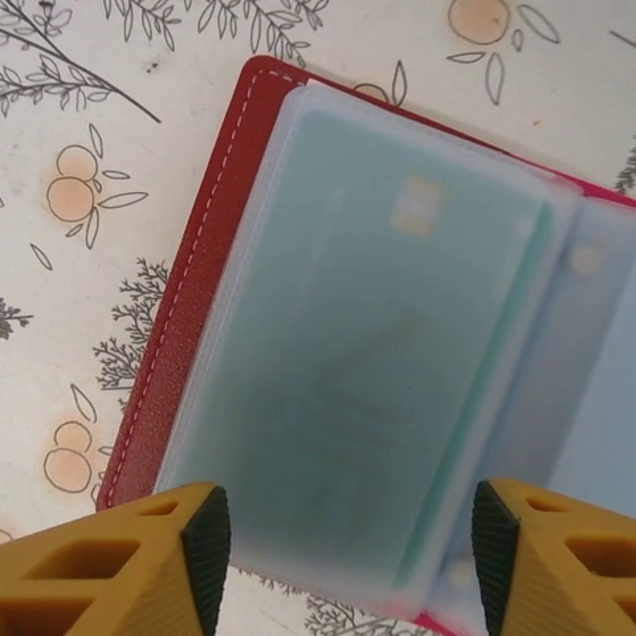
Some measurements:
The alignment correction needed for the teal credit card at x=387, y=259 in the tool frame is 0.7 cm to the right and 3.6 cm up.
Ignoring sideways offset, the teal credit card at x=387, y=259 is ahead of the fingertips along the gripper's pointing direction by 3.2 cm.
